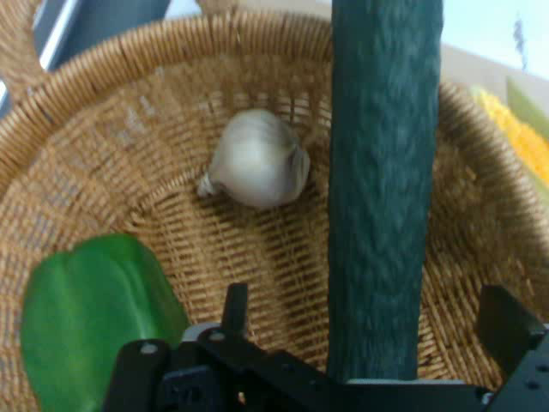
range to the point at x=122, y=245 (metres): 0.232
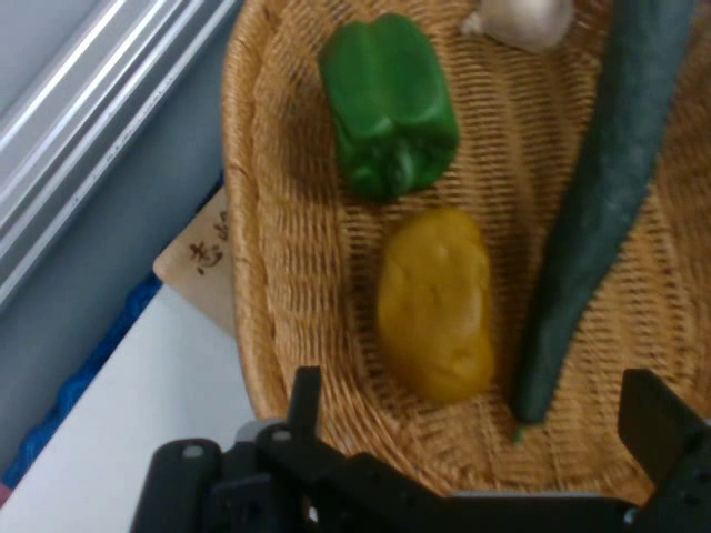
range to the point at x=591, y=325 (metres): 0.343
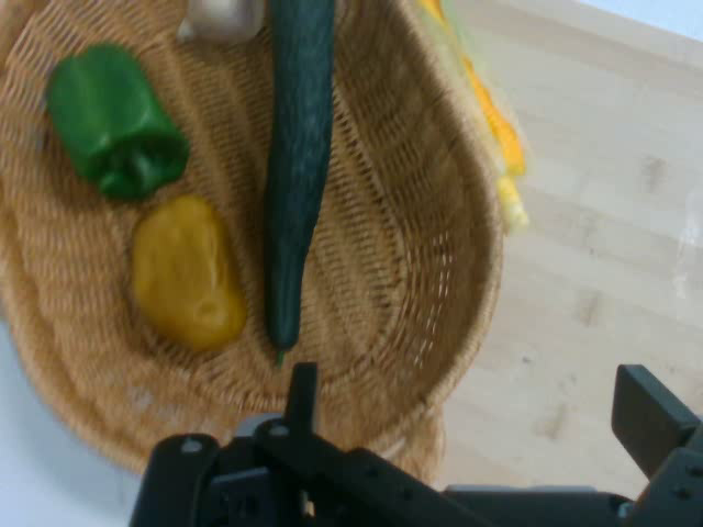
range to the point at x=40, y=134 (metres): 0.432
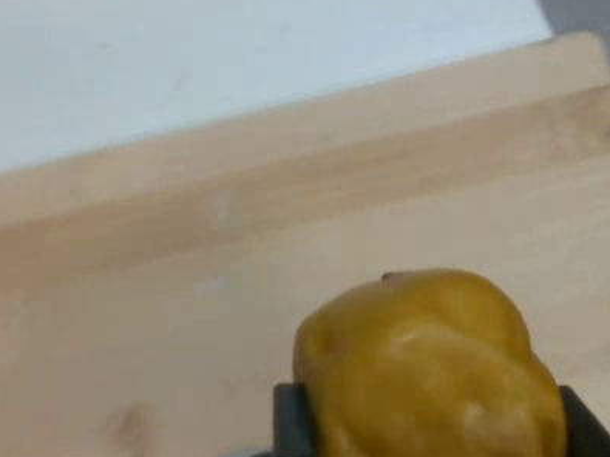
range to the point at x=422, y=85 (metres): 0.349
